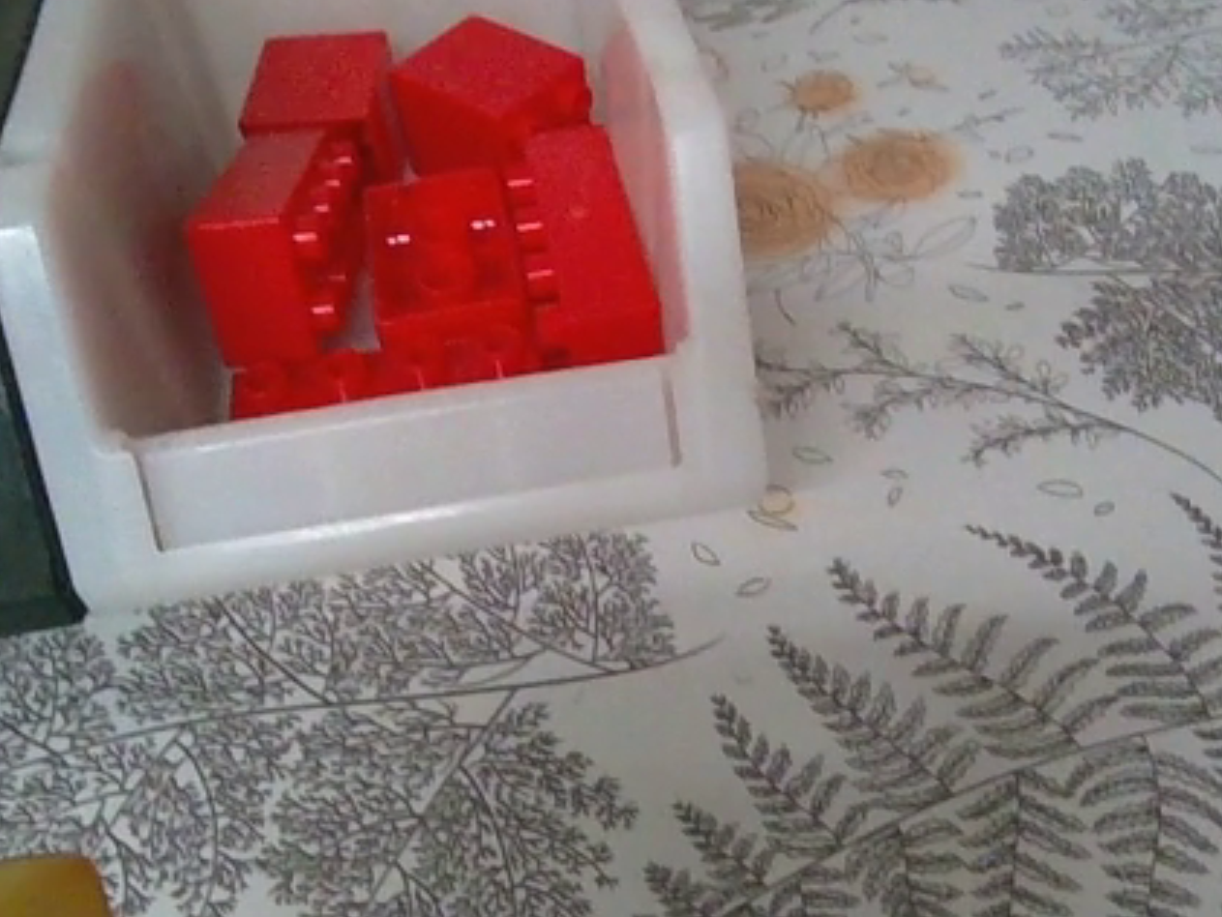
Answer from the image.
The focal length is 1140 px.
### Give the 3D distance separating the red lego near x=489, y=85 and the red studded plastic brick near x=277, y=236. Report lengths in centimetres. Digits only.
7.7

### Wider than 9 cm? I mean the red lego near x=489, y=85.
No.

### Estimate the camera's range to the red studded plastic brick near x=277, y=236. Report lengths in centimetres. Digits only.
22.0

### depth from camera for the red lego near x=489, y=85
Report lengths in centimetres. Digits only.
27.1

